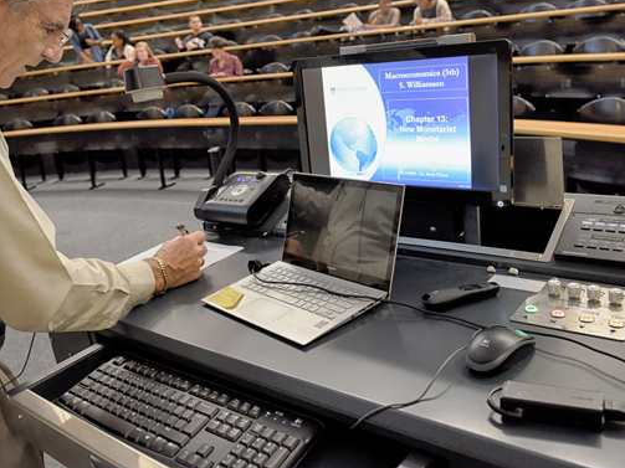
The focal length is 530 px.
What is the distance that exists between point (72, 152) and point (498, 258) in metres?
5.33

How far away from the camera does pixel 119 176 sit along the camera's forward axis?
5.21 metres

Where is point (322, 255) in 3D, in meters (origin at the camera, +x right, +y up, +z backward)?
(0.02, -0.04, -1.03)

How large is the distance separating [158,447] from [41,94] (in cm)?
594

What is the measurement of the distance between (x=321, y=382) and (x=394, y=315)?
0.21 m

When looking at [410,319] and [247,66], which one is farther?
[247,66]

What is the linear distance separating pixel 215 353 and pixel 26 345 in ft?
6.05

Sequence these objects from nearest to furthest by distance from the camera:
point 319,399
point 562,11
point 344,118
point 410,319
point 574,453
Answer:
point 574,453 → point 319,399 → point 410,319 → point 344,118 → point 562,11

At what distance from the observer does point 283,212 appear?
1.37 meters

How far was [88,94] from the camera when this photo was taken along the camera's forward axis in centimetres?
525

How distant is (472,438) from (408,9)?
5.59m

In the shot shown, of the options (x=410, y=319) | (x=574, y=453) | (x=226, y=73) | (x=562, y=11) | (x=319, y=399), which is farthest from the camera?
(x=226, y=73)

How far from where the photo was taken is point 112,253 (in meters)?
3.09

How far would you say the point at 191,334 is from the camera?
89 centimetres

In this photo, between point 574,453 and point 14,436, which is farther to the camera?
point 14,436

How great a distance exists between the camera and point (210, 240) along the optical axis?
1.36 meters

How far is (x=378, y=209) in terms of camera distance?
37.1 inches

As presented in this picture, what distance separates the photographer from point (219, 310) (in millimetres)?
968

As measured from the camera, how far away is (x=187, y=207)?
385 cm

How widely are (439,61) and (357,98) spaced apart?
20cm

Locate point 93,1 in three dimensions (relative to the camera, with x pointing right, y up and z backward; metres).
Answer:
(-3.29, 3.50, -7.84)

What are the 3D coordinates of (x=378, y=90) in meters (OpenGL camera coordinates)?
(0.14, 0.30, -1.10)

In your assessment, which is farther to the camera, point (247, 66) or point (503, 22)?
point (247, 66)
